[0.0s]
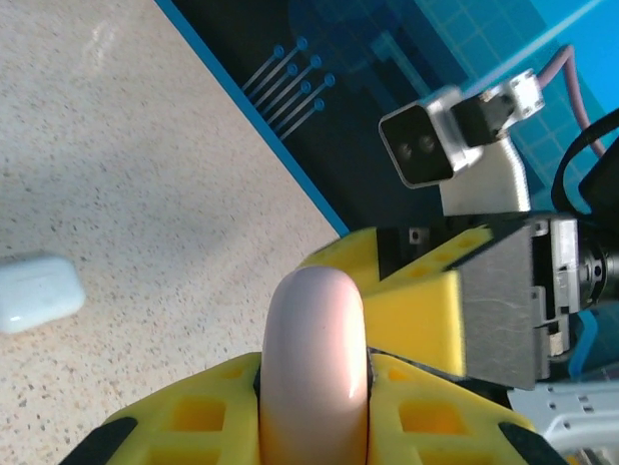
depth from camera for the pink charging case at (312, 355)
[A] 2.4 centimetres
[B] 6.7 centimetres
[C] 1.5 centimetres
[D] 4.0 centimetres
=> [B] 6.7 centimetres
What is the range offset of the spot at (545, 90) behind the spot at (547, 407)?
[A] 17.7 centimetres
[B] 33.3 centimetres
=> [A] 17.7 centimetres
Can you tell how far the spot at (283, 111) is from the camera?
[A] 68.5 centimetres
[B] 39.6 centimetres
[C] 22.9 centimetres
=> [A] 68.5 centimetres
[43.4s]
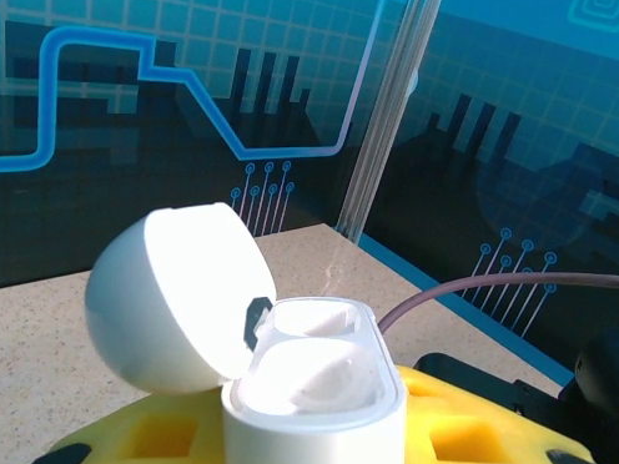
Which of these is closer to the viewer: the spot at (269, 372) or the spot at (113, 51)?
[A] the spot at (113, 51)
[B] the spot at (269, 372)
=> [B] the spot at (269, 372)
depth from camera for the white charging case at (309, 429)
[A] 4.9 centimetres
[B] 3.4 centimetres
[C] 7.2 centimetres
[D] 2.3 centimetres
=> [A] 4.9 centimetres
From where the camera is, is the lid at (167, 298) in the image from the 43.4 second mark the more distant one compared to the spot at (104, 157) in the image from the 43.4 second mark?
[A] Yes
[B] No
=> [B] No
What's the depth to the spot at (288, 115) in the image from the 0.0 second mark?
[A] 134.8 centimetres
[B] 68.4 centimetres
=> [B] 68.4 centimetres
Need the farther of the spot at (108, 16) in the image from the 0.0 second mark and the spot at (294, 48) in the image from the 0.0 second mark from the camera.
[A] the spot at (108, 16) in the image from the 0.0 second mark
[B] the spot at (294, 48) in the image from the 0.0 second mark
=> [B] the spot at (294, 48) in the image from the 0.0 second mark
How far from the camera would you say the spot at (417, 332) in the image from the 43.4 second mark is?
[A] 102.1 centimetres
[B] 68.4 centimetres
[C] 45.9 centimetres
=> [B] 68.4 centimetres
